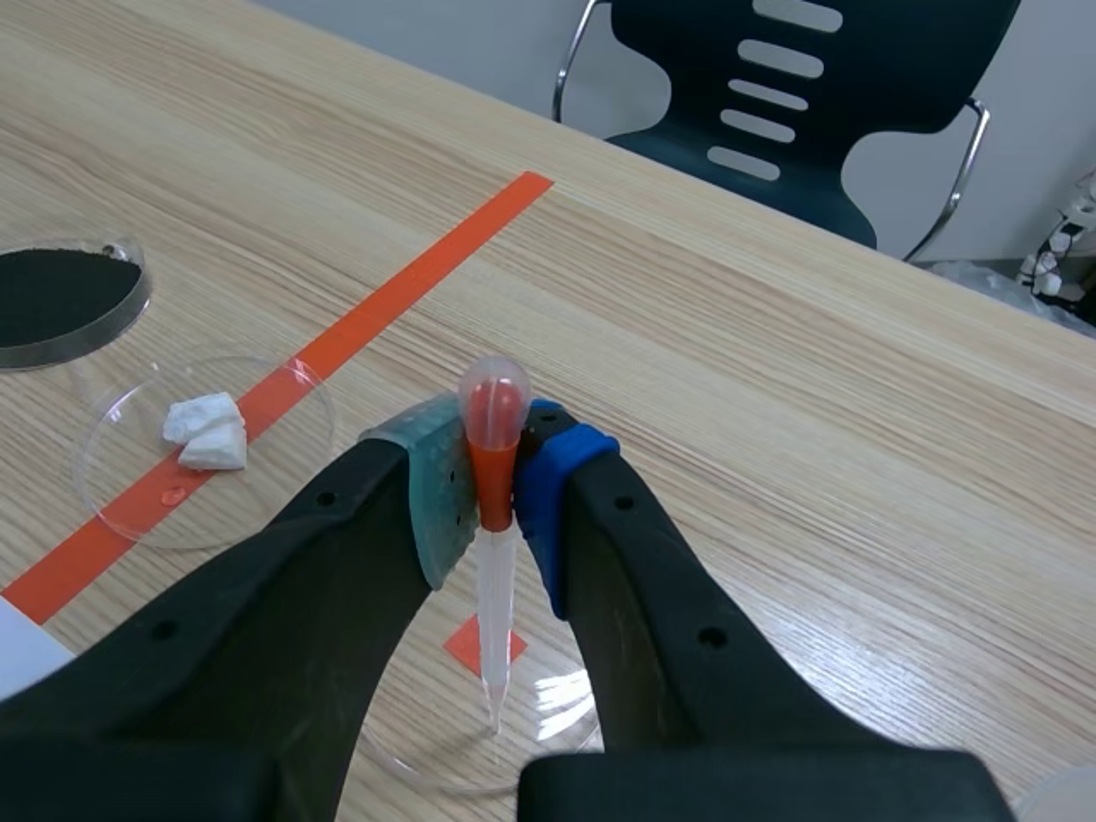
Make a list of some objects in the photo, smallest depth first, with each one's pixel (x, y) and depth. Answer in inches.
1. clear petri dish: [427, 723], 8.1 in
2. white chunk: [223, 446], 9.7 in
3. clear petri dish: [124, 471], 9.7 in
4. white chunk: [185, 420], 9.9 in
5. clear petri dish: [64, 300], 11.4 in
6. dark chair: [769, 101], 34.4 in

